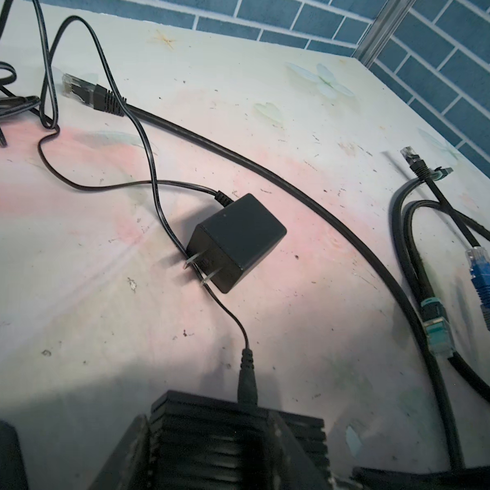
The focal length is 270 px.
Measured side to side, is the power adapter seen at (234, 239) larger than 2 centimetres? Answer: Yes
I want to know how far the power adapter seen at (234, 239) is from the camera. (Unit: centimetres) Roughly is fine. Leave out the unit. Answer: 15
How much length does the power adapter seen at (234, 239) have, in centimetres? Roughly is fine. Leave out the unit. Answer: 5
